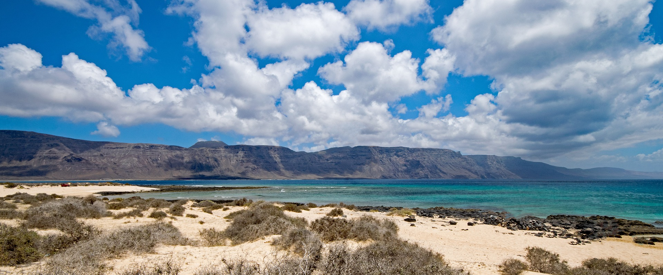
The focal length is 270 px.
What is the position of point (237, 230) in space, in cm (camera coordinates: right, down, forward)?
(-413, 407, 1196)

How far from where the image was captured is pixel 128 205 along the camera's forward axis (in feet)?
69.4

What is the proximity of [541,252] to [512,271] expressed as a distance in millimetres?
3392

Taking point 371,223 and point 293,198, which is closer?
point 371,223

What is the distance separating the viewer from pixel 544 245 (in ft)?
47.2

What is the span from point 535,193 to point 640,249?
49147mm

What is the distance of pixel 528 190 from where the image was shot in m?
65.9

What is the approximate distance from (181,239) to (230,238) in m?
1.87

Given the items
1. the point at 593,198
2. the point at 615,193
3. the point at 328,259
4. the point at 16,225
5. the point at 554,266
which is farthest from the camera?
the point at 615,193

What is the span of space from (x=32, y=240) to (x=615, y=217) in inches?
1535

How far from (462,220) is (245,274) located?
22310mm

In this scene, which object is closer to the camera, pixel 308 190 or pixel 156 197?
pixel 156 197

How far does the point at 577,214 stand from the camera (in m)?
27.6

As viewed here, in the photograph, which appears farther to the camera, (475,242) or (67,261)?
(475,242)

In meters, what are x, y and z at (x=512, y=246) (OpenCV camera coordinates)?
(9.33, 5.58, 14.06)

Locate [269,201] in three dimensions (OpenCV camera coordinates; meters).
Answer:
(-7.87, 8.13, 34.53)

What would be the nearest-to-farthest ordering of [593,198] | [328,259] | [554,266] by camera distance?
[328,259], [554,266], [593,198]

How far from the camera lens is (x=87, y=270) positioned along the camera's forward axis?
6.50 m

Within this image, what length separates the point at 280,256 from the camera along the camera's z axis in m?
8.47

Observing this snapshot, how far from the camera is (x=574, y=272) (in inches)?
331

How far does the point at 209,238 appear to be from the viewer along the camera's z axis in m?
11.0

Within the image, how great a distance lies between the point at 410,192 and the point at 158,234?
55.6 meters

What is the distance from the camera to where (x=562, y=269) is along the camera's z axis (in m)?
8.80
